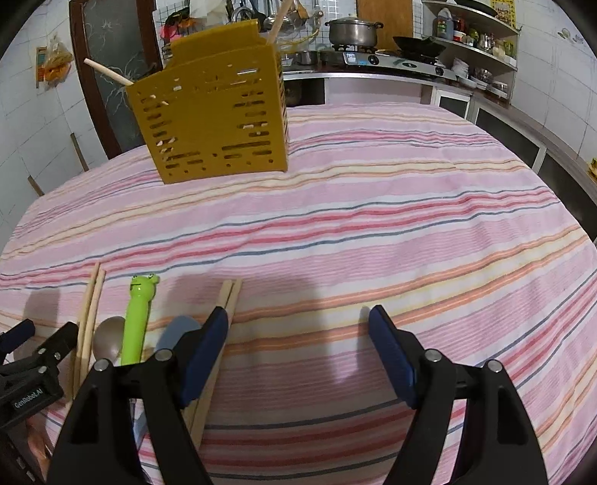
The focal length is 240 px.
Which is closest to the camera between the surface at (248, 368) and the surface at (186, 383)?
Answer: The surface at (186, 383).
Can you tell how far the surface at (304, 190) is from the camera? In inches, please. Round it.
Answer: Around 8 in.
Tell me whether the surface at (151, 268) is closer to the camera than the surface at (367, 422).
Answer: No.
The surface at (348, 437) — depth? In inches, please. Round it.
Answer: Around 3 in.
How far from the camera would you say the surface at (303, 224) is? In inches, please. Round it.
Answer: Around 7 in.
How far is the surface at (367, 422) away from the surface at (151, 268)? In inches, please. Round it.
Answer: Around 7 in.
